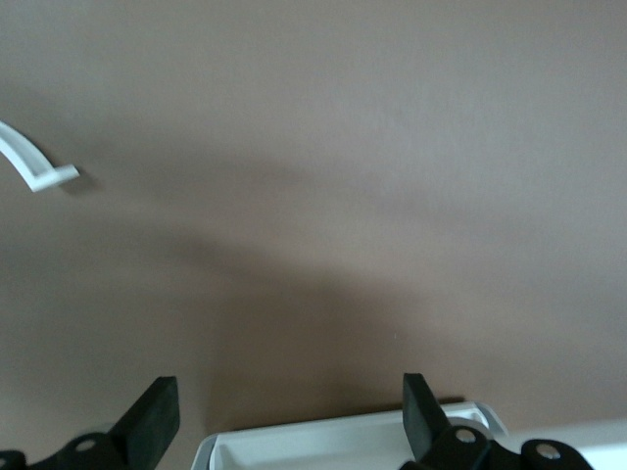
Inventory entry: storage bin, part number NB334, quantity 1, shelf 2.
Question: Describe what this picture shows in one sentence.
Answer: Two black gripper fingers reach in from the bottom edge in front of a plain, shadowed beige-grey surface, with a white tray-like object at the bottom and a white curved piece at the left.

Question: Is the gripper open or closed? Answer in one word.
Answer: Open

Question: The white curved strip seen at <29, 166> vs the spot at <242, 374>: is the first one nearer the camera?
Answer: Yes

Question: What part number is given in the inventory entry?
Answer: NB334

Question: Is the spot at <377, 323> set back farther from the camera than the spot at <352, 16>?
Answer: Yes

